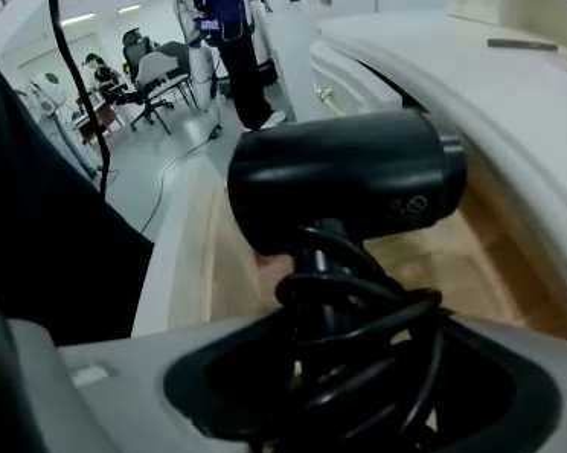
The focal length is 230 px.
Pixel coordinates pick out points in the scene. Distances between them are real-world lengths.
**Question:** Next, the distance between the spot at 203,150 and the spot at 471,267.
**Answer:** Approximately 73.4 inches

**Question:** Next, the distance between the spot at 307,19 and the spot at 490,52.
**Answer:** Approximately 48.9 inches

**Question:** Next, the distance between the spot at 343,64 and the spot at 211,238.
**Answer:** Approximately 11.0 inches

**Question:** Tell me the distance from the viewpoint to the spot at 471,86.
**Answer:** Approximately 4.1 inches

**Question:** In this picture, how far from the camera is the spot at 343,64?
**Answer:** Approximately 10.5 inches

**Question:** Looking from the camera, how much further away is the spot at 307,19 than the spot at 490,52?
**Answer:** Approximately 32.6 inches

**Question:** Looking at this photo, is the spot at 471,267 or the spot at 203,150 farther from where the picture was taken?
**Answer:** The spot at 203,150

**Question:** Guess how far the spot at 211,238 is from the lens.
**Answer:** Approximately 7.5 inches

